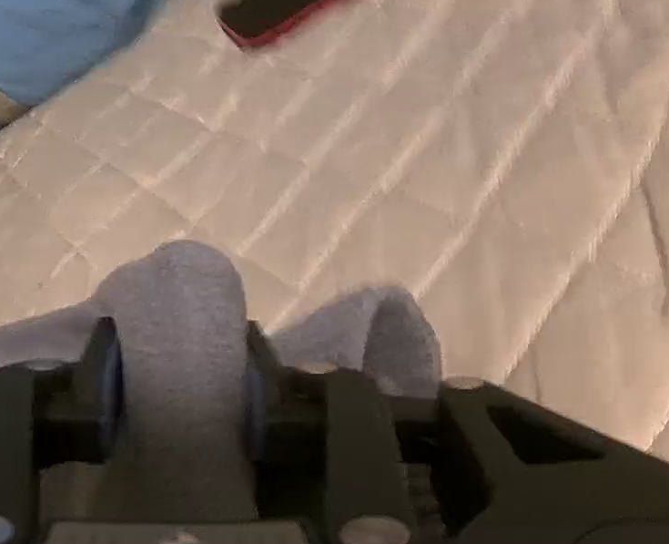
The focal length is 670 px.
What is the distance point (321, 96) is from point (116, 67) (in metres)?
0.203

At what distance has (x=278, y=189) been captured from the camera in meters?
0.280

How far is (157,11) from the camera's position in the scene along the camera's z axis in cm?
44.0

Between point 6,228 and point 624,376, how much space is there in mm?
395

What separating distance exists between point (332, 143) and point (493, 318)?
123 millimetres

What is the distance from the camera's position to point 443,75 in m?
0.259

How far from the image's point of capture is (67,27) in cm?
44.1

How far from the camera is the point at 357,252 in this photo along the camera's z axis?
0.234 metres

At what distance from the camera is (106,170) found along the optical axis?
349mm

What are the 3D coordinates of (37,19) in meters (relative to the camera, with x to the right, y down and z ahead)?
(-0.214, -0.184, 0.435)

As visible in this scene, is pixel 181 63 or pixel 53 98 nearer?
pixel 181 63

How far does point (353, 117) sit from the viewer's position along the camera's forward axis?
0.279 meters

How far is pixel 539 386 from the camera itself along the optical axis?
0.545 feet

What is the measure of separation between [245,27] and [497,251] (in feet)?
0.734

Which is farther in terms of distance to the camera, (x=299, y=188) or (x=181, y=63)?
(x=181, y=63)

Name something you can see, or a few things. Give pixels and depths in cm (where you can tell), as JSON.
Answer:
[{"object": "grey quilted bedspread", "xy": [587, 123], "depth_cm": 20.1}, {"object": "grey garment", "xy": [178, 333]}]

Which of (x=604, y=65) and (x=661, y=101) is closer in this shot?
(x=661, y=101)

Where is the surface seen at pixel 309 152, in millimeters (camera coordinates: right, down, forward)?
(-10, -50, 282)
